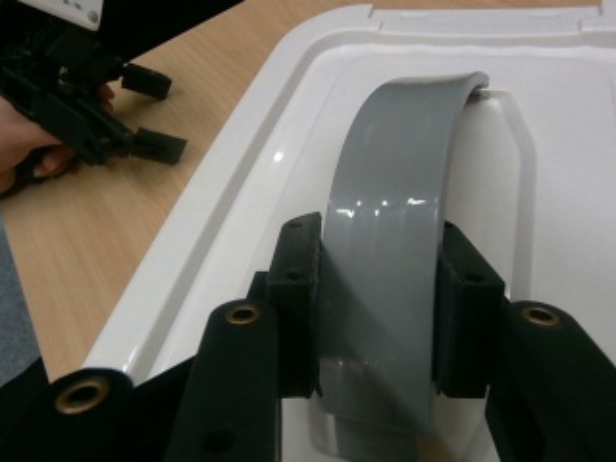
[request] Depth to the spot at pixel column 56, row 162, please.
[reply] 0.350 meters.
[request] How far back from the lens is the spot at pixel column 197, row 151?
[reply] 0.360 meters.
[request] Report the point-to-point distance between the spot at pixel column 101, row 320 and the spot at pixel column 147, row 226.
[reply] 0.076 meters.
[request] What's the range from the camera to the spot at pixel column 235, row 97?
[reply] 0.392 meters.
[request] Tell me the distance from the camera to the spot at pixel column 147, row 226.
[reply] 0.321 meters.
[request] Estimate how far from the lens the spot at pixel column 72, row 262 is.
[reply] 0.314 meters.
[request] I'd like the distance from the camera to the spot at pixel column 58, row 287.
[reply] 0.304 meters.
